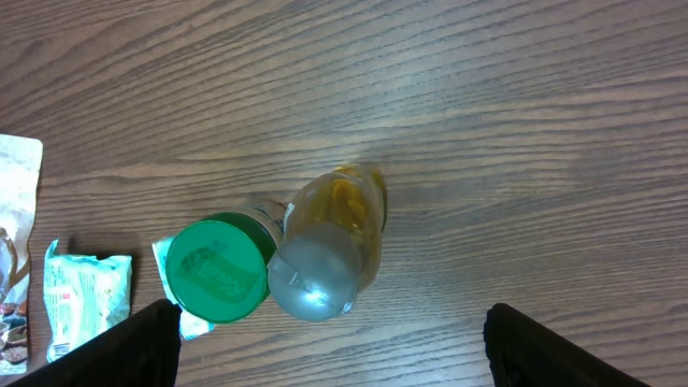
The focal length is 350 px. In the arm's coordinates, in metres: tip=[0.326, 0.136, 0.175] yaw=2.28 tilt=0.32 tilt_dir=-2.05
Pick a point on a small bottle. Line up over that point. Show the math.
Small bottle: at (324, 264)
Where the gripper would land: (348, 289)
Error right in the image: about -0.008 m
Error up in the image: about 0.009 m
Image right, in the arm's axes = (cos(yaw), sin(yaw)) = (cos(2.28), sin(2.28)) = (-0.651, 0.759)
Image up, in the arm's axes = (-sin(yaw), cos(yaw)) = (-0.759, -0.651)
Move = error right * image right + error up * image up = -0.008 * (-0.651, 0.759) + 0.009 * (-0.759, -0.651) = (-0.002, -0.012) m
New position = tip + move = (0.326, 0.136) + (-0.002, -0.012) = (0.324, 0.124) m
Distance to move = sqrt((-0.002)^2 + (-0.012)^2) = 0.012 m
Already lined up (within 0.02 m)? 0.012 < 0.02, so yes
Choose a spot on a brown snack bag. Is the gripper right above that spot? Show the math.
Brown snack bag: at (19, 149)
Where the gripper would land: (348, 289)
Error right in the image: about -0.315 m
Error up in the image: about 0.042 m
Image right, in the arm's axes = (cos(yaw), sin(yaw)) = (cos(2.28), sin(2.28)) = (-0.651, 0.759)
Image up, in the arm's axes = (-sin(yaw), cos(yaw)) = (-0.759, -0.651)
Move = error right * image right + error up * image up = -0.315 * (-0.651, 0.759) + 0.042 * (-0.759, -0.651) = (0.173, -0.266) m
New position = tip + move = (0.326, 0.136) + (0.173, -0.266) = (0.499, -0.130) m
Distance to move = sqrt(0.173^2 + (-0.266)^2) = 0.317 m
Lined up (within 0.02 m)? 0.317 >= 0.02, so no
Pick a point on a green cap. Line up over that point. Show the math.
Green cap: at (223, 247)
Where the gripper would land: (348, 289)
Error right in the image: about -0.084 m
Error up in the image: about -0.014 m (measured parallel to the ground, though from here the point appears above the landing spot)
Image right, in the arm's axes = (cos(yaw), sin(yaw)) = (cos(2.28), sin(2.28)) = (-0.651, 0.759)
Image up, in the arm's axes = (-sin(yaw), cos(yaw)) = (-0.759, -0.651)
Move = error right * image right + error up * image up = -0.084 * (-0.651, 0.759) + (-0.014) * (-0.759, -0.651) = (0.065, -0.055) m
New position = tip + move = (0.326, 0.136) + (0.065, -0.055) = (0.391, 0.081) m
Distance to move = sqrt(0.065^2 + (-0.055)^2) = 0.085 m
Already lined up (within 0.02 m)? 0.085 >= 0.02, so no
